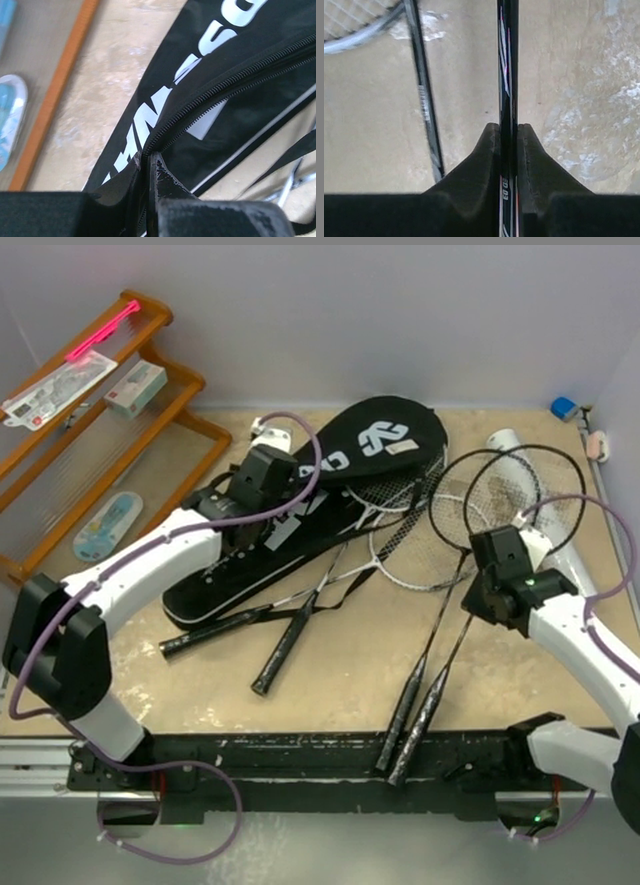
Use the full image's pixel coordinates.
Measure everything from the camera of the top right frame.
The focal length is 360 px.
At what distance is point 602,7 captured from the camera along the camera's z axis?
7.19 inches

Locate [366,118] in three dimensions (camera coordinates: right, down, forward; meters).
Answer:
(-0.076, 0.000, 0.242)

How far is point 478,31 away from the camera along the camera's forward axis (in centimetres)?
20.3

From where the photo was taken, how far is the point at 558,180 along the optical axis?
8.7cm

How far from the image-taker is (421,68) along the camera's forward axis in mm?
219

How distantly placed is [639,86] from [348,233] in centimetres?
19.2

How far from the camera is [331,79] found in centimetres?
23.6

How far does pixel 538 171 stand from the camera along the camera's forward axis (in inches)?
3.67

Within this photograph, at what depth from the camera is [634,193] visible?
221 millimetres

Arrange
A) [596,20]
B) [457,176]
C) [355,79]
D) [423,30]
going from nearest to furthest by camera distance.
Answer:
[457,176]
[596,20]
[423,30]
[355,79]

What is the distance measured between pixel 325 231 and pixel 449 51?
7.26 inches

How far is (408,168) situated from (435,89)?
2.45 inches

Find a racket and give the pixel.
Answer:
[507,48]

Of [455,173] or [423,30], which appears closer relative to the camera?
[455,173]

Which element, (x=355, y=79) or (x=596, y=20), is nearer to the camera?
(x=596, y=20)

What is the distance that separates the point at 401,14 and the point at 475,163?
136 millimetres

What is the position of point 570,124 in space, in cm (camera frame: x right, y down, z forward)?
(5.4, 0.3, 21.3)

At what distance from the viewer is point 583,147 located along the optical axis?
8.54 inches
